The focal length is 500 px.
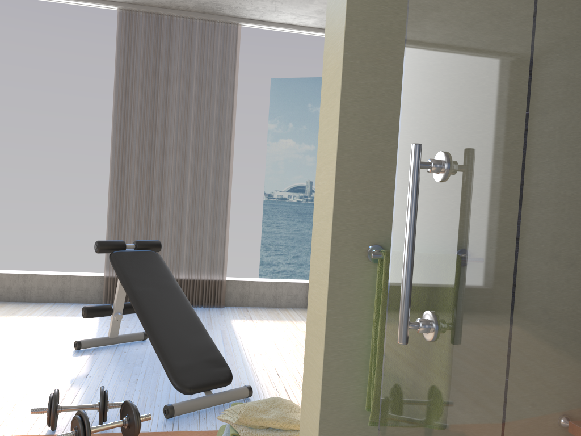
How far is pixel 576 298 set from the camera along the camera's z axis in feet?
1.57

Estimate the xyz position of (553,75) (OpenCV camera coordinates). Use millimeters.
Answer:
(275, -149, 526)

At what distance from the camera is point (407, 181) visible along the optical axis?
0.87 meters

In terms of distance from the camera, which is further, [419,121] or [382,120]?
[382,120]

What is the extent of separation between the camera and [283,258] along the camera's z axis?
35.8 m

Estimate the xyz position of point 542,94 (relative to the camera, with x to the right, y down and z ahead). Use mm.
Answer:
(271, -133, 543)

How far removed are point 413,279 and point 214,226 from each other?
13.5 ft

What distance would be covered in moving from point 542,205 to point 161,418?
7.49 ft

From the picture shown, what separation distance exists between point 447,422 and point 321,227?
69 cm

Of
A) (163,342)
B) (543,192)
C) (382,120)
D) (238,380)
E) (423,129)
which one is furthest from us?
(238,380)

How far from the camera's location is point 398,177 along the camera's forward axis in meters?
0.91

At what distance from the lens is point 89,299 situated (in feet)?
15.5

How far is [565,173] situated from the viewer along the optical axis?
19.7 inches

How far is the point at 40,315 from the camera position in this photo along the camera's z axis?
417 cm

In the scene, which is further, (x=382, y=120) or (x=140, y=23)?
(x=140, y=23)

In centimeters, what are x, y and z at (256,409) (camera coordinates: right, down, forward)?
(-14, 78, 205)

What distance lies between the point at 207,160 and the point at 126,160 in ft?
2.44

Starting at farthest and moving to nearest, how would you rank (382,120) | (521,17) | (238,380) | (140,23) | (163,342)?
(140,23), (238,380), (163,342), (382,120), (521,17)

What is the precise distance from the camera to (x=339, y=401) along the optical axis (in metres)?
1.25

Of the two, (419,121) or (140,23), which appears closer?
(419,121)

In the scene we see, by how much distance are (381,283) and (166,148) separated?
3.83m

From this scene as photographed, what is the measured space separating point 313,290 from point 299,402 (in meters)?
1.54

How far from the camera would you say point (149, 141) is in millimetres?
4670
